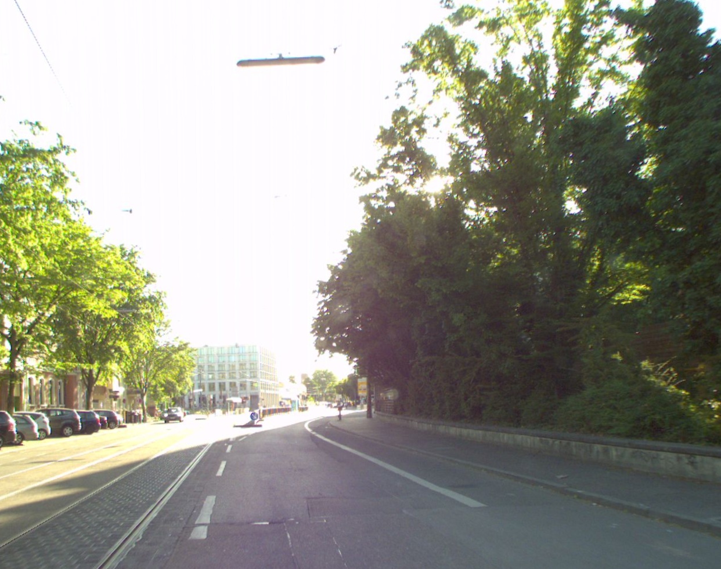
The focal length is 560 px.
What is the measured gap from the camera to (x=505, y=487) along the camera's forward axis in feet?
33.0

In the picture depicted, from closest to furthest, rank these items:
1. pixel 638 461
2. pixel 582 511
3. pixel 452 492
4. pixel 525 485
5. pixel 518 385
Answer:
1. pixel 582 511
2. pixel 452 492
3. pixel 525 485
4. pixel 638 461
5. pixel 518 385

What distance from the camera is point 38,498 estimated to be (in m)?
8.82

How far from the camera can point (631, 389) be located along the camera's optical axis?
12640mm

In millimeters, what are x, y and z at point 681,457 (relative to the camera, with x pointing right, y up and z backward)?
(5399, -2955, -10077)

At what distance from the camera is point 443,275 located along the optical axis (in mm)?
16691

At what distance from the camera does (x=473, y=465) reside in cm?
1321

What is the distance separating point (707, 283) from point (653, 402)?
101 inches

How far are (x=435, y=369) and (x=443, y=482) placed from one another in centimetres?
1488

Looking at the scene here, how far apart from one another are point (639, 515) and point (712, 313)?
487 cm

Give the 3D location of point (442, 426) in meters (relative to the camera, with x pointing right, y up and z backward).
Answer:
(3.31, -5.79, -23.23)

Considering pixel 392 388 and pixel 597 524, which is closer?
pixel 597 524

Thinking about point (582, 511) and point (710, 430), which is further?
point (710, 430)

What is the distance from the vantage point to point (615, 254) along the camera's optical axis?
502 inches

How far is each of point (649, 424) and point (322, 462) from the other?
23.7 ft

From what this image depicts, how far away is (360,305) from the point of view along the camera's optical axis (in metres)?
24.4

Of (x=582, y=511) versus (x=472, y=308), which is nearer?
(x=582, y=511)

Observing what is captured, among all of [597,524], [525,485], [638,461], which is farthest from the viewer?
[638,461]

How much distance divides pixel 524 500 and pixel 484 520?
6.71 feet

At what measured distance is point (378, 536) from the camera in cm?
617

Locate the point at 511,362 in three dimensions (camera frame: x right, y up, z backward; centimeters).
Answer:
(411, -222, -1644)

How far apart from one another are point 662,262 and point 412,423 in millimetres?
18714

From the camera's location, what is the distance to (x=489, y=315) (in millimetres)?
16915
